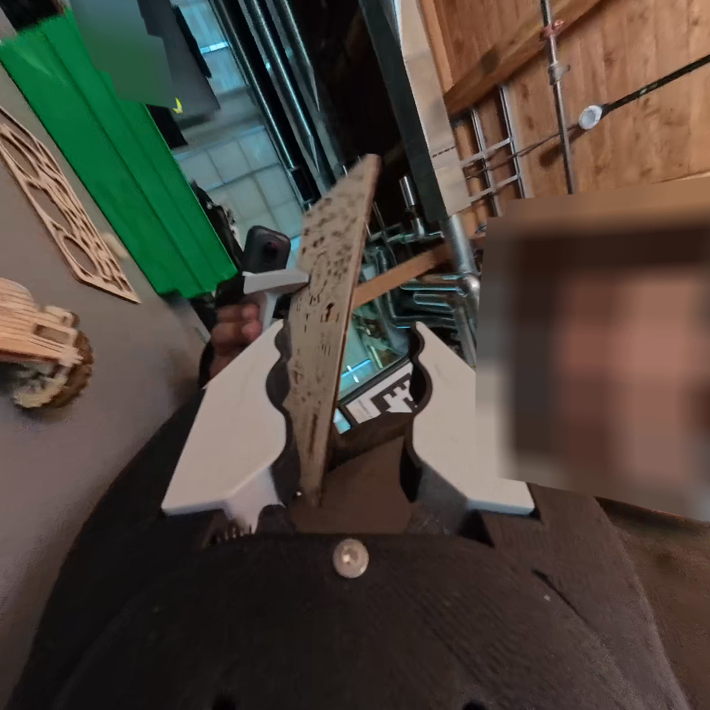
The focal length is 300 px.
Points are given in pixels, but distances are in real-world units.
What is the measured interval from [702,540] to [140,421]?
392mm

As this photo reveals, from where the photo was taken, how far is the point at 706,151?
1.71m

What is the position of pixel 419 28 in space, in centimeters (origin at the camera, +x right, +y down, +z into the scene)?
(46.6, -237.4, 216.4)

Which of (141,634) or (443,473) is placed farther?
(443,473)

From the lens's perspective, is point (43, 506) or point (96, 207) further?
point (96, 207)

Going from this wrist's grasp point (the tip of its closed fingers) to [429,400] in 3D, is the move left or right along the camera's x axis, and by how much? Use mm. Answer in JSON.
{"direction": "right", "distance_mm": 22}

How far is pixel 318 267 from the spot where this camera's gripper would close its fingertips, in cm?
4.8

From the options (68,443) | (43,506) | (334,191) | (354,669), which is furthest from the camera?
(334,191)

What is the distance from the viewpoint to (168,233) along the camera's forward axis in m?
0.37

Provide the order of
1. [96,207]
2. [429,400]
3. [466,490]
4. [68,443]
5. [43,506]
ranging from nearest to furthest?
[466,490] < [429,400] < [43,506] < [68,443] < [96,207]

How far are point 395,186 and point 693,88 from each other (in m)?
2.70

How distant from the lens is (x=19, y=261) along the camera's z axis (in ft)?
0.55

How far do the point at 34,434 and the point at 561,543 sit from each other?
0.599 feet

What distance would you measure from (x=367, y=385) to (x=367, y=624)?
84.4cm

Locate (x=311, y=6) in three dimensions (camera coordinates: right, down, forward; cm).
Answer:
(-51.8, -419.2, 357.9)

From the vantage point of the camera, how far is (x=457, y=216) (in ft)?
8.70

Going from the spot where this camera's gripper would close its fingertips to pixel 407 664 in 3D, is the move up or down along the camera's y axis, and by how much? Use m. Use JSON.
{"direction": "down", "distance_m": 0.056}

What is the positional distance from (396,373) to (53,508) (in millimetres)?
824

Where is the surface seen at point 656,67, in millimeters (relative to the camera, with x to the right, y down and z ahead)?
(1739, -1660, 1720)

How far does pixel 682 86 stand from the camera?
1.68 meters

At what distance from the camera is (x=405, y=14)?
2.10m

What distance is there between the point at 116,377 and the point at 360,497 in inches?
8.70

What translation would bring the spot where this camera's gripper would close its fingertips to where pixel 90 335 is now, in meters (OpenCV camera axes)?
(-0.175, 0.001, 0.044)

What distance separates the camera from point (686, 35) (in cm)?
157.6

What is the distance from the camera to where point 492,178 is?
2.94 metres

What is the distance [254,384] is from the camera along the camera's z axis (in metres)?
0.09

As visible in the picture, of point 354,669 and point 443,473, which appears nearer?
point 354,669
